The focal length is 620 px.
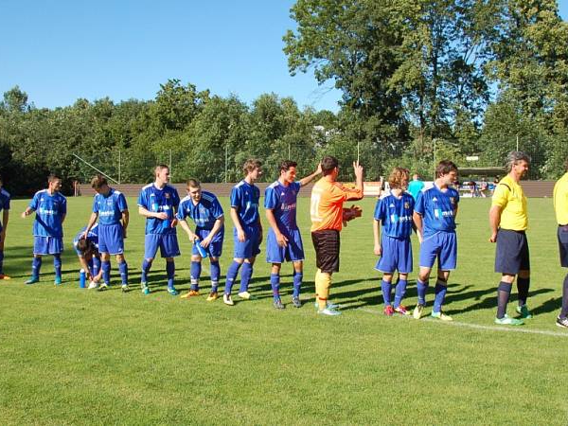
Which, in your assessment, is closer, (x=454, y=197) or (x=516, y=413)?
(x=516, y=413)

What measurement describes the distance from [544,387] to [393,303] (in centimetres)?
340

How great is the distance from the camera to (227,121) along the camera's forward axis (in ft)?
211

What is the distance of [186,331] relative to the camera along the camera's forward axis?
6922mm

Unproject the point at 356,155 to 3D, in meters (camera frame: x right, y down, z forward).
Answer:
(5.83, -4.60, 49.66)

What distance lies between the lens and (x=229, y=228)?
2002 cm

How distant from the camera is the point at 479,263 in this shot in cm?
1202

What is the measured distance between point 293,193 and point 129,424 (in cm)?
478

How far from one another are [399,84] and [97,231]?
47.4m

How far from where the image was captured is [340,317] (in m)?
7.60

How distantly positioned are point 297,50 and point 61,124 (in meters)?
28.8

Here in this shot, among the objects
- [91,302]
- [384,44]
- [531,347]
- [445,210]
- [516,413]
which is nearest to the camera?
[516,413]

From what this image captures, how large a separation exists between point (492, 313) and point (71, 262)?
8719 mm

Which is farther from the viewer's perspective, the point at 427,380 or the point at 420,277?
the point at 420,277

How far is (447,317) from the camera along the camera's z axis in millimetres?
7412

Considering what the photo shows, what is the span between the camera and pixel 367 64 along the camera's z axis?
56651 millimetres

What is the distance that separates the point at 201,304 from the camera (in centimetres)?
850

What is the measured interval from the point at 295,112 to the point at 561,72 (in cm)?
2734

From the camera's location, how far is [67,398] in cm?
488

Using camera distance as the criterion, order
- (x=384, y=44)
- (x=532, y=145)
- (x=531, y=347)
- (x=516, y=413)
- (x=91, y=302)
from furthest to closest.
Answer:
(x=384, y=44) → (x=532, y=145) → (x=91, y=302) → (x=531, y=347) → (x=516, y=413)

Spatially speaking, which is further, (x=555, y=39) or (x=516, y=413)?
(x=555, y=39)

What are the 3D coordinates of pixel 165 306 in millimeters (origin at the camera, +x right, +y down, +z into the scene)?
(-1588, 1249, 8391)

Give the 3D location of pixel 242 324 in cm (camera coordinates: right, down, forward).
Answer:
(-48, 130, 731)
